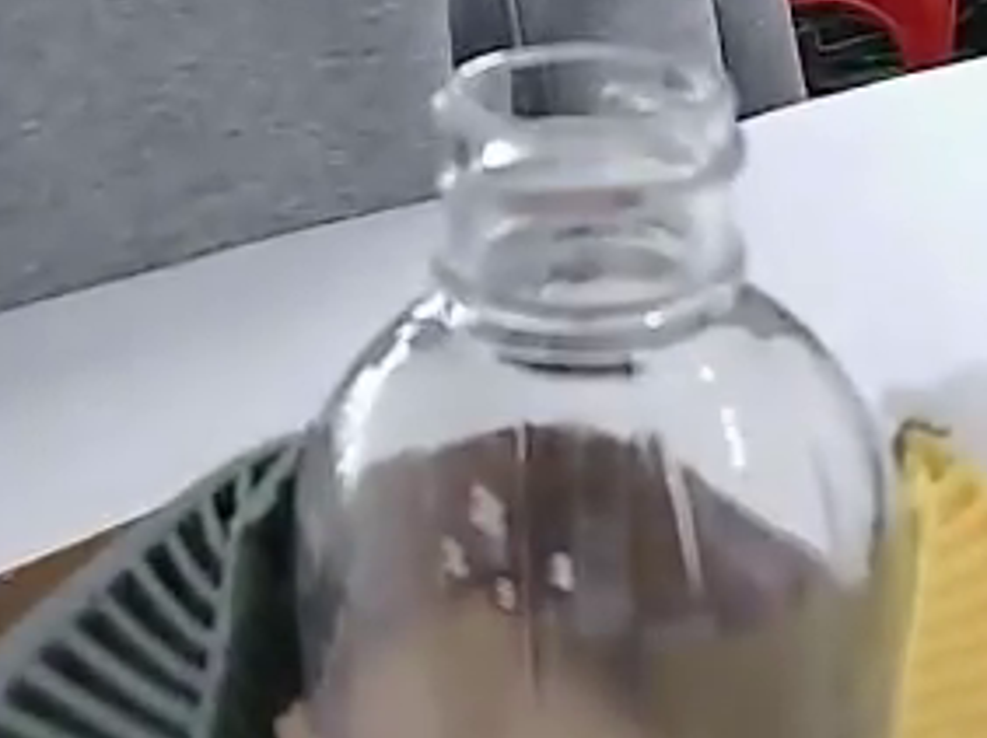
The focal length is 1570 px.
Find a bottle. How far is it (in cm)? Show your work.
Location: (593, 554)
Opposite edges: (299, 514), (887, 514)
Size in the image = 887 - 299 = 588 px
Real size ≈ 4.2 cm
Depth = focal length × real size / size in the image = 1570 × 4.2 / 588 = 11.2 cm
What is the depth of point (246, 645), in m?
0.10
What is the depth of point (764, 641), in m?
0.10
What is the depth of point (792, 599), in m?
0.10
